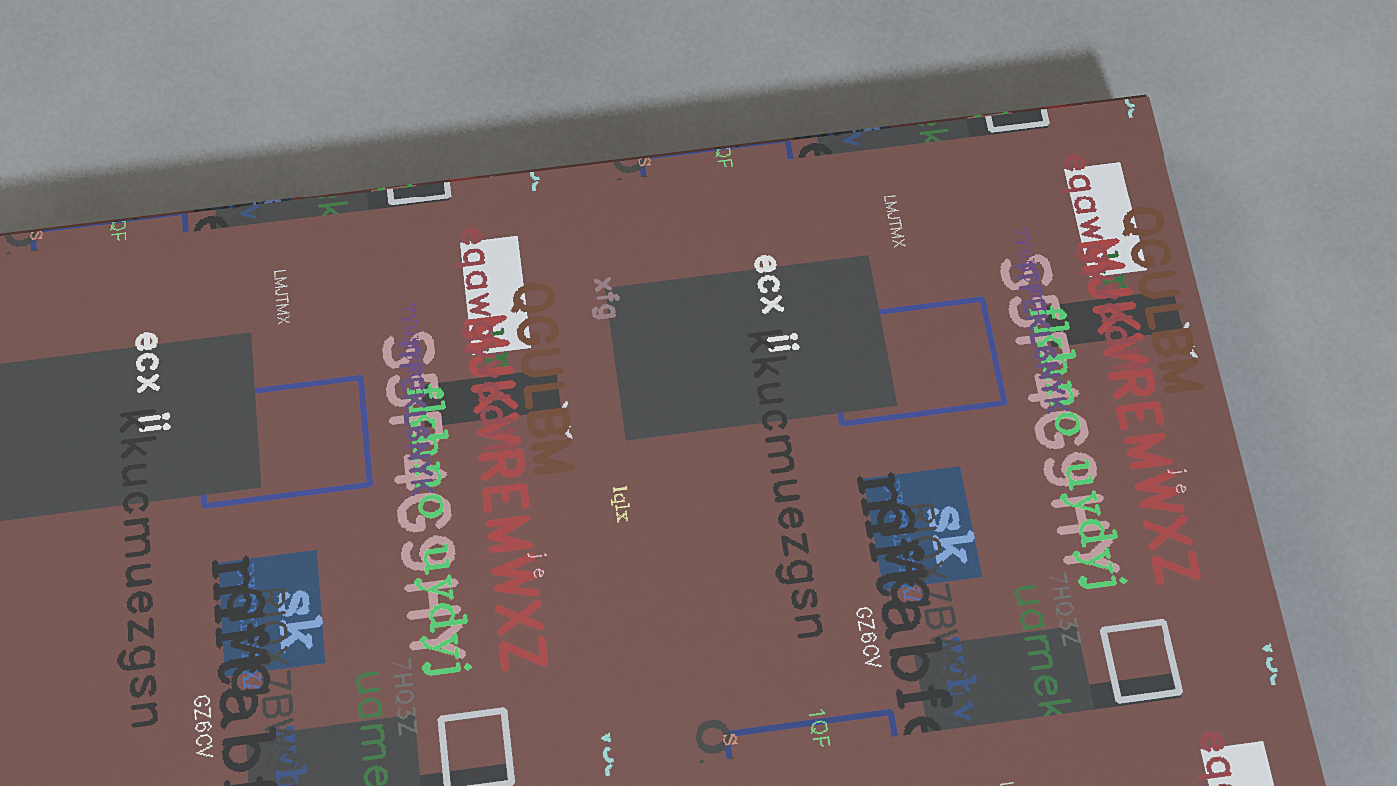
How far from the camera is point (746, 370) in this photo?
319 mm

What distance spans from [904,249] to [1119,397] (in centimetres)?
3.6

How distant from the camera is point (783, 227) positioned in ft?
1.077

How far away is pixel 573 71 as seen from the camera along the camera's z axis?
0.356m

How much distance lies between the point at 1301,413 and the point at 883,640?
7.3 centimetres

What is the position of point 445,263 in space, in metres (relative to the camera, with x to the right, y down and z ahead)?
(-0.035, -0.018, 0.326)

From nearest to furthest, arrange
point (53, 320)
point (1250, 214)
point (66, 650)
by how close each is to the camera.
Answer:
point (66, 650) < point (53, 320) < point (1250, 214)

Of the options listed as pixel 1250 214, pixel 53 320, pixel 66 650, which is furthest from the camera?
pixel 1250 214

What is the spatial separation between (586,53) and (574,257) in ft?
0.148

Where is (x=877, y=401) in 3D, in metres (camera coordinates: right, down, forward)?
(0.024, 0.001, 0.317)

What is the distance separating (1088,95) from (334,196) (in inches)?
4.41

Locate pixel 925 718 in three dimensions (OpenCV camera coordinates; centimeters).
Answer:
(2.8, 4.1, 29.8)

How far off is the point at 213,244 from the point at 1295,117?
0.158 meters

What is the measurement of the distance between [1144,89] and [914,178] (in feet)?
0.149

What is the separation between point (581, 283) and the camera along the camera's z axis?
0.325m

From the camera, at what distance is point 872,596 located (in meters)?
0.305

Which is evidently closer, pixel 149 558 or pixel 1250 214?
pixel 149 558

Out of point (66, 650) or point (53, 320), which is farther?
point (53, 320)

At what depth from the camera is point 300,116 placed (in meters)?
0.353

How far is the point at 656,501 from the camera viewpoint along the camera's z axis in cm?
31.1

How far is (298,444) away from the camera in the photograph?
1.032 ft

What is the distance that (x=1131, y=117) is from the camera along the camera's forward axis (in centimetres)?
33.5
